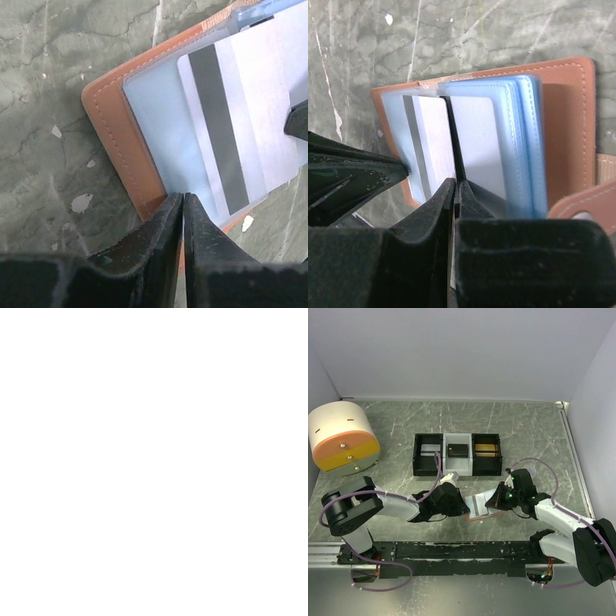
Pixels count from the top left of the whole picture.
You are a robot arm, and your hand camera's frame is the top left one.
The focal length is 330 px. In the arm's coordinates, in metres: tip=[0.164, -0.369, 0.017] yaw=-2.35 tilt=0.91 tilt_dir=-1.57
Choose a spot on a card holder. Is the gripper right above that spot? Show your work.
Card holder: at (110, 117)
Going straight down, the gripper lands at: (179, 195)
Gap right in the picture ≈ -0.036 m
Gap up in the picture ≈ 0.042 m
Picture right, in the arm's axes = (cos(yaw), sin(yaw)) = (cos(-2.35), sin(-2.35)) = (-0.703, -0.711)
Picture up, in the arm's axes = (-sin(yaw), cos(yaw)) = (0.711, -0.703)
Move = gap right · picture right + gap up · picture up = -0.036 · (-0.703, -0.711) + 0.042 · (0.711, -0.703) = (0.055, -0.004) m
Goal = tip + move = (0.164, -0.369) + (0.055, -0.004) = (0.219, -0.373) m
Length of the move = √(0.055² + (-0.004)²) = 0.055 m
Lined up (within 0.02 m)? 0.055 ≥ 0.02, so no
